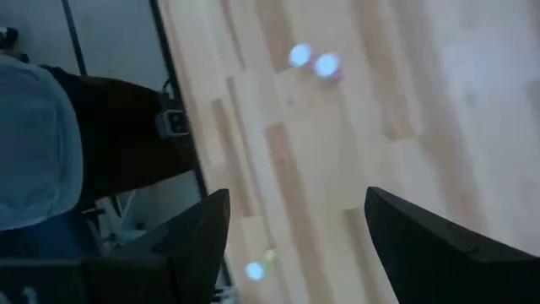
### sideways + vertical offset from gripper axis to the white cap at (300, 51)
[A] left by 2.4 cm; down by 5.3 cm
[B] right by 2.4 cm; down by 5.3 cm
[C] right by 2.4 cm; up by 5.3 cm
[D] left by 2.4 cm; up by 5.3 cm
C

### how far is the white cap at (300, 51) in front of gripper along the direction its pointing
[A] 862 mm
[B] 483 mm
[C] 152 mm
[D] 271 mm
D

